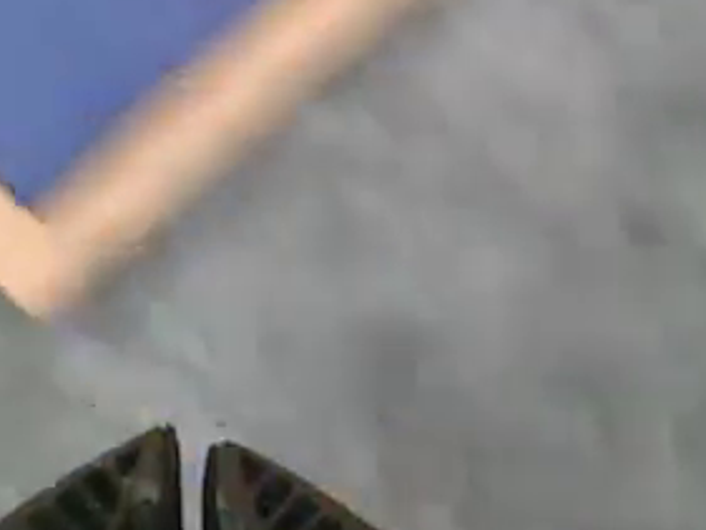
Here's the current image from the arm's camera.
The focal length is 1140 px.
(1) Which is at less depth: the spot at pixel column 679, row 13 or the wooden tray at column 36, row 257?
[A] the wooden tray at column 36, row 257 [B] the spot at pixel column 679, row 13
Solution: [A] the wooden tray at column 36, row 257
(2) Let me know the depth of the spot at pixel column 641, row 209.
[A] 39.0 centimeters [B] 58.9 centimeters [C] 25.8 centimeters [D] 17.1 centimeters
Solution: [D] 17.1 centimeters
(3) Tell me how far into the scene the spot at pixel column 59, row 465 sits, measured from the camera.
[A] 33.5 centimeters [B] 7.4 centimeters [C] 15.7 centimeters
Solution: [C] 15.7 centimeters
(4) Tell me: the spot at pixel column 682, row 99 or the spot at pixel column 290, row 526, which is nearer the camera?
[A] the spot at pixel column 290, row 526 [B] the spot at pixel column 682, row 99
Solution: [A] the spot at pixel column 290, row 526
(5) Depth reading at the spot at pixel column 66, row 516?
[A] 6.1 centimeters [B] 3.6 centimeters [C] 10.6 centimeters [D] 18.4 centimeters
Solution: [C] 10.6 centimeters
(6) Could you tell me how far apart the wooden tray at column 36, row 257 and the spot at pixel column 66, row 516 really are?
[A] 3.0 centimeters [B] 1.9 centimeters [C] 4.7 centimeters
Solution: [C] 4.7 centimeters
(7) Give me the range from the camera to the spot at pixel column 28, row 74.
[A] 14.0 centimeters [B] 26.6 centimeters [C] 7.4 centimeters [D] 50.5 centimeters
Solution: [A] 14.0 centimeters
